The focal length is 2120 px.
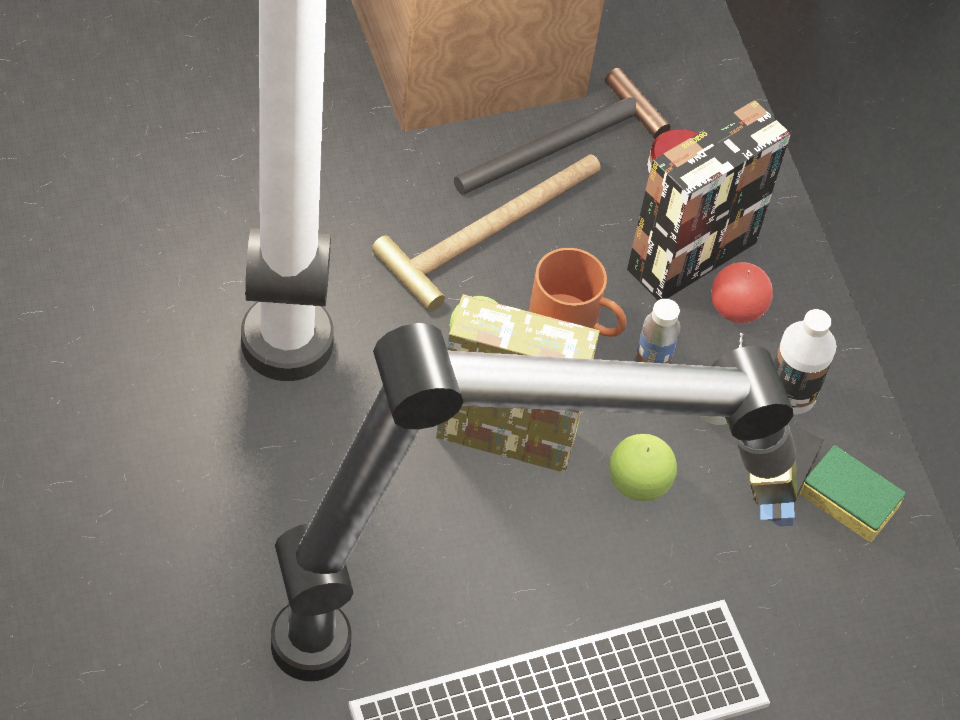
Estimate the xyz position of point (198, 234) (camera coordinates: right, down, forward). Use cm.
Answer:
(-34.3, -15.3, 258.9)

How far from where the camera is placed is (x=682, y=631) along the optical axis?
2319 millimetres

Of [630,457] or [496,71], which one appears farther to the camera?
[496,71]

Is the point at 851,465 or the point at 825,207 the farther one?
the point at 825,207

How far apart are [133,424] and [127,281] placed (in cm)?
20.3

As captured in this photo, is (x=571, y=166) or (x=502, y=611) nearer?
(x=502, y=611)

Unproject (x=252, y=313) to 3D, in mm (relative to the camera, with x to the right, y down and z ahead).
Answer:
(-266, -54, 2487)

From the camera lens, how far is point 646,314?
257.8 centimetres

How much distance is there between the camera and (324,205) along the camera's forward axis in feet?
8.63

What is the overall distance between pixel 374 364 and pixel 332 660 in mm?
406

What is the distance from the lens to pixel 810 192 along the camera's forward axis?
391.4 cm

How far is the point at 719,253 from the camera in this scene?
259.9 centimetres

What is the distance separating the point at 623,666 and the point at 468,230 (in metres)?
0.60

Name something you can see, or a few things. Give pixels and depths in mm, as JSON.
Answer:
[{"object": "bottle", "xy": [805, 359], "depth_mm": 2426}, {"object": "sponge", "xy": [852, 493], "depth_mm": 2420}]

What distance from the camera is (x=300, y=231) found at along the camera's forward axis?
7.481 ft

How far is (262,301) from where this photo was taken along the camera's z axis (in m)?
2.37

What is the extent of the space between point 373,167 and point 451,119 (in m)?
0.13

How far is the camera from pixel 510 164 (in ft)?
8.74
